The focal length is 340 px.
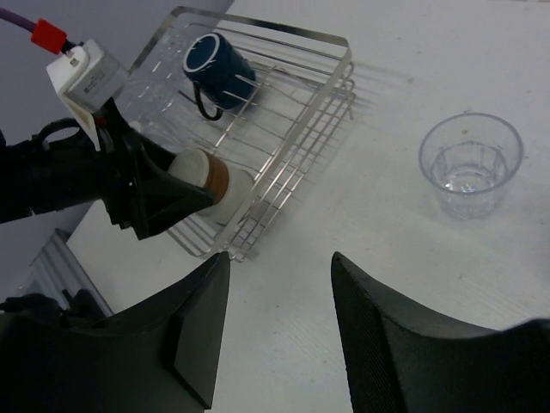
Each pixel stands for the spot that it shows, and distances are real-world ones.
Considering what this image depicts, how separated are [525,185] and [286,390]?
338mm

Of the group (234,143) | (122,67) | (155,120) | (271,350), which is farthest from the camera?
(155,120)

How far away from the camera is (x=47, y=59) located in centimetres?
56.8

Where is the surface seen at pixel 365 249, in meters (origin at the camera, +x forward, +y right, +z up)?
(0.397, 0.098, -0.045)

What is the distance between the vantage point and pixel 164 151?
0.375 metres

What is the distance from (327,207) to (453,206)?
0.483ft

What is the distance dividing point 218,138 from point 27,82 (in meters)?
0.334

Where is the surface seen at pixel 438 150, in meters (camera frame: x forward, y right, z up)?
(0.342, 0.160, 0.063)

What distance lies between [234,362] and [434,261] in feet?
0.886

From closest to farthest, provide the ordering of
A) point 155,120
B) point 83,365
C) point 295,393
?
1. point 83,365
2. point 295,393
3. point 155,120

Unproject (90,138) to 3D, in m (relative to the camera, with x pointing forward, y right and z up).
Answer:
(0.262, -0.149, 0.058)

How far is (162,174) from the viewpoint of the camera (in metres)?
0.300

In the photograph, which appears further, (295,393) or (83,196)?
(295,393)

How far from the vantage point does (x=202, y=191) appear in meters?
0.343

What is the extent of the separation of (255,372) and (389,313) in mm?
372

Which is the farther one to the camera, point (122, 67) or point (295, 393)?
point (295, 393)

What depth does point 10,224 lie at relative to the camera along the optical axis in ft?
2.123

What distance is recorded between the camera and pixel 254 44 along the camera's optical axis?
630mm

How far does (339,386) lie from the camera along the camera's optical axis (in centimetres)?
35.8

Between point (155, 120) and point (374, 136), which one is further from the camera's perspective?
point (155, 120)

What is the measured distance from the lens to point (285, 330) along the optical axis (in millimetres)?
408

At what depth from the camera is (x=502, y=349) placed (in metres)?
0.042

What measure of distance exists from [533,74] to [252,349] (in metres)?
0.460
